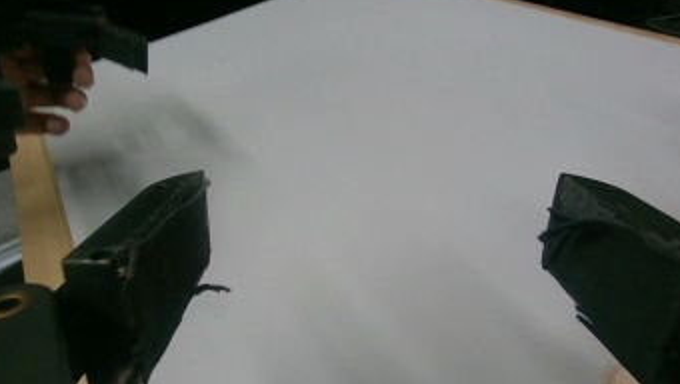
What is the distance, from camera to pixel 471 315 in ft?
0.725

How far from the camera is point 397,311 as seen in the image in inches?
8.95

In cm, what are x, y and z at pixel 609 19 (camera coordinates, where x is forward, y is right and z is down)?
(156.0, 97.5, -62.8)

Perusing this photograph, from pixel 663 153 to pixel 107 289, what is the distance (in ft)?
1.095

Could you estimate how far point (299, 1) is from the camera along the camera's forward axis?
59.0 centimetres

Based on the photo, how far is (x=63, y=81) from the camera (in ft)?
1.017

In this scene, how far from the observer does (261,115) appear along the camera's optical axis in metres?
0.387

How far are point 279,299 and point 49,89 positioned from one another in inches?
9.23

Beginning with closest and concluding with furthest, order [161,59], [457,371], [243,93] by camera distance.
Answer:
[457,371]
[243,93]
[161,59]

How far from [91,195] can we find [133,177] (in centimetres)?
3.3

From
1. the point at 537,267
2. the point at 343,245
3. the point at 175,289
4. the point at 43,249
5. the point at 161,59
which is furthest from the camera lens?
the point at 161,59

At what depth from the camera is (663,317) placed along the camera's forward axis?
0.068 metres

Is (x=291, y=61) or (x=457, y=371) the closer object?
(x=457, y=371)

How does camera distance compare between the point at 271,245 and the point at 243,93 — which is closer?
the point at 271,245

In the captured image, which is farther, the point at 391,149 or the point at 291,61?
the point at 291,61

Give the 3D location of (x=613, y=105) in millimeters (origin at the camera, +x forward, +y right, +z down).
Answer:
(330, 208, -66)

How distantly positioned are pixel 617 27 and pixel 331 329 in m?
0.411

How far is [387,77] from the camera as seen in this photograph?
0.407 metres

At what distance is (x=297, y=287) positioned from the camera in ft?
0.809

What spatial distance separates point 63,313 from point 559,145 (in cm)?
31.4

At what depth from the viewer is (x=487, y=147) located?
0.314 meters

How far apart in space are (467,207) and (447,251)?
3.8 cm

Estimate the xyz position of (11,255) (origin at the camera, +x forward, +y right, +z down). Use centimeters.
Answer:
(123.4, -94.8, 18.2)
